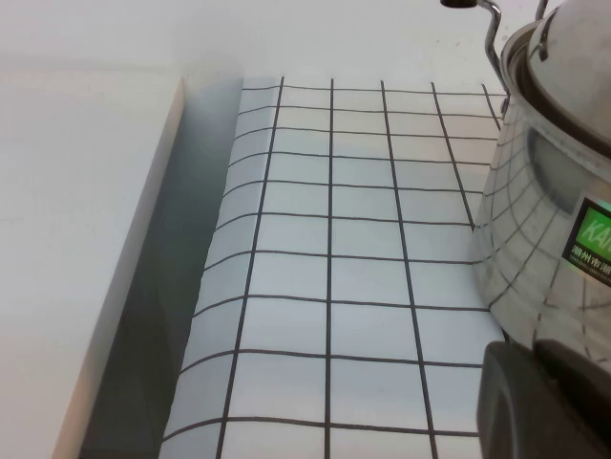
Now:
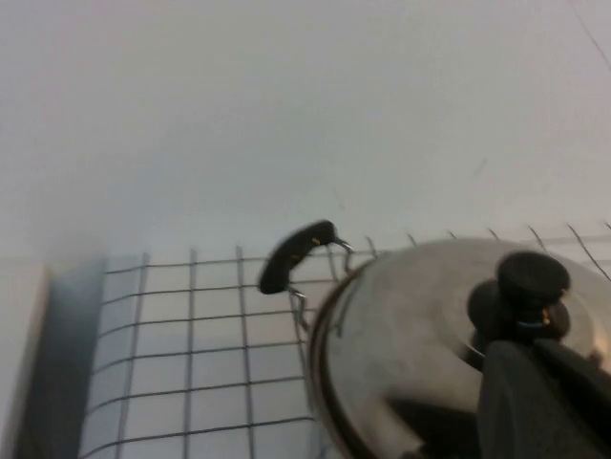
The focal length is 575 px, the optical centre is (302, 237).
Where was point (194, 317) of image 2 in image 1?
[333, 130]
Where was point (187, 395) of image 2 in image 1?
[329, 188]
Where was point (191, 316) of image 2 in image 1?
[330, 128]
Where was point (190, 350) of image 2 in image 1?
[330, 154]
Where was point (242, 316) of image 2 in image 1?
[387, 135]
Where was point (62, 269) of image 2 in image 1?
[197, 84]
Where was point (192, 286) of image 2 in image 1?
[331, 106]
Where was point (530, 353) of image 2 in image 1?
on the gripper
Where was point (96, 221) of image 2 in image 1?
[239, 28]
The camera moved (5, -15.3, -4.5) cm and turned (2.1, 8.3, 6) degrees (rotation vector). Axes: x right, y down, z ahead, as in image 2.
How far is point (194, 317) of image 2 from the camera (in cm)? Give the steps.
Match in image 1: (333, 130)
Lens distortion: small
With the camera's turn undone = (333, 130) rotated by (-2.1, -8.3, -6) degrees = (239, 153)
Disparity in y = 153 - 317 = -164 px
Pixels from centre = 153 - 237 = -84 px
Depth = (focal length × move down - pixels from centre × move ahead) / disparity = (575 × (-15.3) - (-84) × (-4.5)) / (-164) = (-8797.5 - 378) / (-164) = -9175.5 / (-164) = 55.9 cm
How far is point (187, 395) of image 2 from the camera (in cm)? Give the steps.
Match in image 1: (329, 188)
Lens distortion: small
With the camera's turn undone = (329, 188) rotated by (-2.1, -8.3, -6) degrees = (241, 211)
Disparity in y = 211 - 395 = -184 px
Pixels from centre = 211 - 237 = -26 px
Depth = (focal length × move down - pixels from centre × move ahead) / disparity = (575 × (-15.3) - (-26) × (-4.5)) / (-184) = (-8797.5 - 117) / (-184) = -8914.5 / (-184) = 48.4 cm
